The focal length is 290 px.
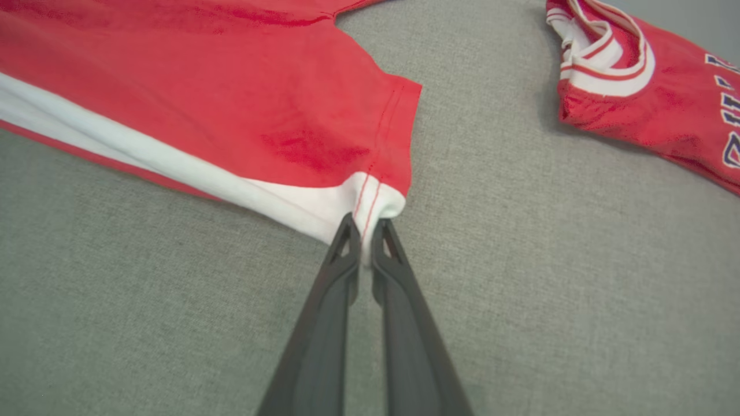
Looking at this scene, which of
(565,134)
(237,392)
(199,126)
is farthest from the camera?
(565,134)

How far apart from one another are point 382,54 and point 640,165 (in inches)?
8.25

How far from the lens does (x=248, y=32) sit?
0.693 feet

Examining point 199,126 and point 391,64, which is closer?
point 199,126

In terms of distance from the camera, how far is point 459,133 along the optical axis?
19.5 centimetres

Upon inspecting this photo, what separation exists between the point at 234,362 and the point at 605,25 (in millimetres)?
316

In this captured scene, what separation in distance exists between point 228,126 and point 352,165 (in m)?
0.09

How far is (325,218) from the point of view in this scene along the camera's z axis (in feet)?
0.50

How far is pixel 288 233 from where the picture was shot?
0.17 meters

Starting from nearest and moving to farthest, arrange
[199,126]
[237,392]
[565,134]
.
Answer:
[237,392], [199,126], [565,134]

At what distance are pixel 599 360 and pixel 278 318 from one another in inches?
7.15

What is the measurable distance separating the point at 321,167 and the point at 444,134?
0.09 m

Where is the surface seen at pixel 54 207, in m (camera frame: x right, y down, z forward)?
(-0.195, 0.002, 0.166)

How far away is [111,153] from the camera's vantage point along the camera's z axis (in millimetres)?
173

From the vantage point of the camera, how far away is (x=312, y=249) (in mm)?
163

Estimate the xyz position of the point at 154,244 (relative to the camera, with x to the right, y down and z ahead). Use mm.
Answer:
(-124, 24, 161)

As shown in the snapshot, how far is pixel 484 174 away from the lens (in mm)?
185

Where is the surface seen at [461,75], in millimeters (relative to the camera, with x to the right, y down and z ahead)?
(72, -99, 216)

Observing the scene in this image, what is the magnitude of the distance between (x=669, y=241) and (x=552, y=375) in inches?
5.03

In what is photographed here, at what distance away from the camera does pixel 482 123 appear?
0.656 ft

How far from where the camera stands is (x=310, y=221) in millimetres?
156

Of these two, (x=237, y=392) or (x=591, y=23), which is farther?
(x=591, y=23)
